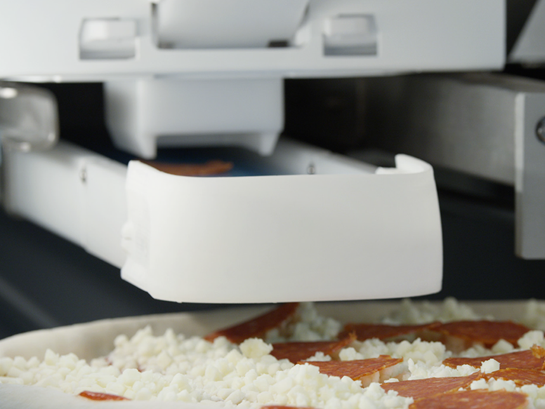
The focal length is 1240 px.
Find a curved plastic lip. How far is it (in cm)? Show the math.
Location: (283, 236)
Opposite edges: (124, 236), (438, 234)
Size in the image = √((438 − 124)² + (236 − 234)²) = 314 px
True size ≈ 11.2 cm
Distance from the camera = focal length × true size / size in the image = 1240 × 11.2 / 314 = 44.2 cm
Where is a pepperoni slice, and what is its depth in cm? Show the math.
Location: (473, 402)
Opposite edges: (410, 405), (528, 400)
Size in the image = √((528 − 410)² + (405 − 400)²) = 118 px
True size ≈ 3.7 cm
Distance from the camera = focal length × true size / size in the image = 1240 × 3.7 / 118 = 38.9 cm
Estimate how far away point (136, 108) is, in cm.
54.9
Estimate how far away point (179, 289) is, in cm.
44.4
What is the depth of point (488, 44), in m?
0.528
